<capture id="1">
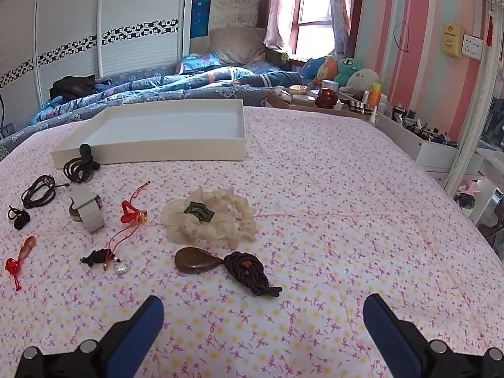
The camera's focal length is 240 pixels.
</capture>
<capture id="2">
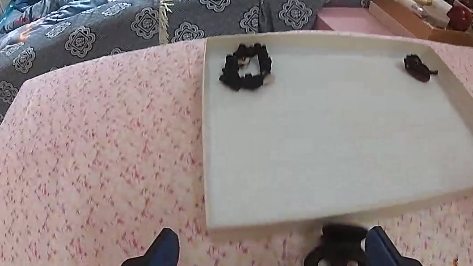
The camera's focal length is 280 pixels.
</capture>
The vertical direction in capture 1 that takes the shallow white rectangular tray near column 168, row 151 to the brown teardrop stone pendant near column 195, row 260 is down.
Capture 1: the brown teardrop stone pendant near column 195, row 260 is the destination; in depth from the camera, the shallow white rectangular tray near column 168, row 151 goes closer
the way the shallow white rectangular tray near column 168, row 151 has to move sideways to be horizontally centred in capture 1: right.
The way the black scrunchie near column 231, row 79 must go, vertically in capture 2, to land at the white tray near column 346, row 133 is down.
